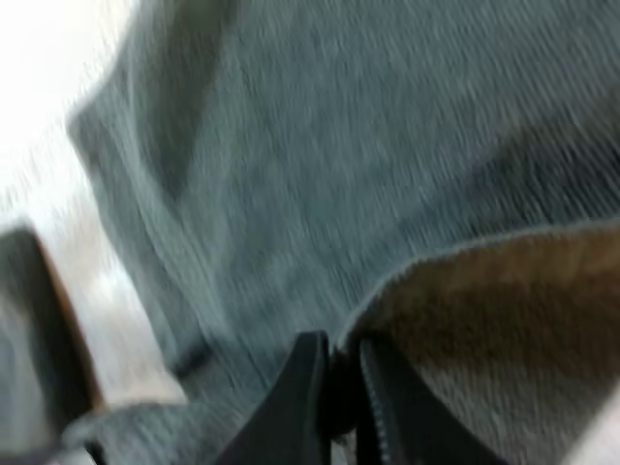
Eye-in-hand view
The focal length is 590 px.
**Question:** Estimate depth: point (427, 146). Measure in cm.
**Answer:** Somewhere near 12.6 centimeters.

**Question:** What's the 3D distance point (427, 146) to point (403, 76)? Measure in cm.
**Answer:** Close to 1.7 centimeters.

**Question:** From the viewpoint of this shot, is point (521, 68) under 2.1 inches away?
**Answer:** no

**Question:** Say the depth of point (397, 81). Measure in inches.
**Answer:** It's 5.1 inches away.

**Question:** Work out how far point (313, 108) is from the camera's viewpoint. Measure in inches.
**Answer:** Somewhere near 5.7 inches.

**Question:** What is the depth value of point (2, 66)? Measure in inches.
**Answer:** Its depth is about 12.8 inches.

